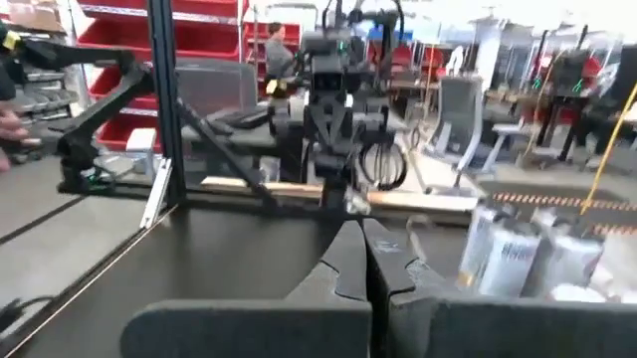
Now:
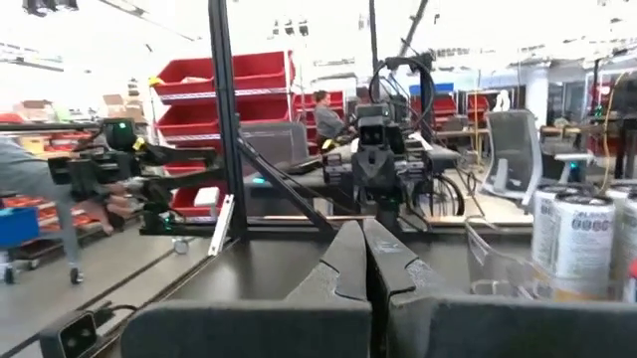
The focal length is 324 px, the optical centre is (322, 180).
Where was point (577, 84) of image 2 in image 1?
[524, 50]
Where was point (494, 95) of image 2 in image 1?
[449, 52]
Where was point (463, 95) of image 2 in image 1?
[420, 47]
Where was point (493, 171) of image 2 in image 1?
[437, 133]
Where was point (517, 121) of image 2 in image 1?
[466, 86]
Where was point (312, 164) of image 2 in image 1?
[259, 118]
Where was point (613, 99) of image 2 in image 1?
[550, 74]
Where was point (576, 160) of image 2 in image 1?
[509, 132]
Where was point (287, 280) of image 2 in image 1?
[227, 265]
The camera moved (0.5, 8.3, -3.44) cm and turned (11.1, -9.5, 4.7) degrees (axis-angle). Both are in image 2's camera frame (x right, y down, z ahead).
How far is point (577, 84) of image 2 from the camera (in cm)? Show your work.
In image 1: (524, 50)
Lens distortion: small
Without the rotation = (524, 50) rotated by (-11.1, 9.5, -4.7) degrees = (581, 89)
Parallax in y = 89 - 84 = 5 px, too small to triangulate
Estimated depth: about 458.7 cm
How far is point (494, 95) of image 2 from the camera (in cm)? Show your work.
In image 1: (449, 52)
Lens distortion: small
Without the rotation = (449, 52) rotated by (-11.1, 9.5, -4.7) degrees = (497, 101)
Parallax in y = 101 - 95 = 6 px, too small to triangulate
Estimated depth: about 504.5 cm
